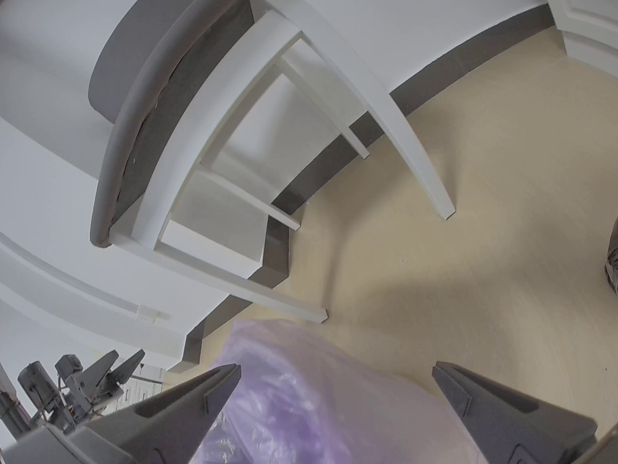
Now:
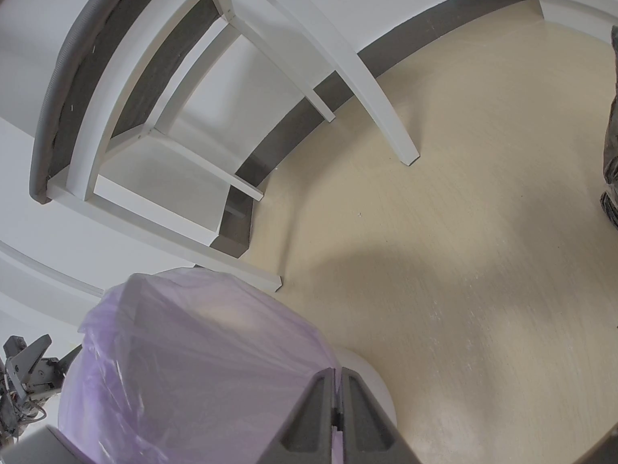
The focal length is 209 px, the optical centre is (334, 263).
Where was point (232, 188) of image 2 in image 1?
[270, 218]
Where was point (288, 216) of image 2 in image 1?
[329, 252]
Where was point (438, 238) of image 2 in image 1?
[471, 290]
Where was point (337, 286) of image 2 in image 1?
[382, 324]
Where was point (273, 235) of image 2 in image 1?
[314, 268]
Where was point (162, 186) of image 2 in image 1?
[208, 218]
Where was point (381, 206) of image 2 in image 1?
[420, 255]
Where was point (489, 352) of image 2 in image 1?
[505, 385]
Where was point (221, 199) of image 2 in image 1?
[262, 230]
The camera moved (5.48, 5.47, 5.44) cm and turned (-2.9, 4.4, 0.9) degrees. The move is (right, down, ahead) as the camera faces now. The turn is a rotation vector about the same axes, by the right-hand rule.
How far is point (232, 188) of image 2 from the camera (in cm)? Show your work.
Same point in image 1: (270, 218)
Lens distortion: too large to triangulate
Depth by eye ≈ 62.6 cm
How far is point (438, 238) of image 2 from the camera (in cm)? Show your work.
Same point in image 1: (471, 290)
Lens distortion: too large to triangulate
Depth by eye ≈ 23.9 cm
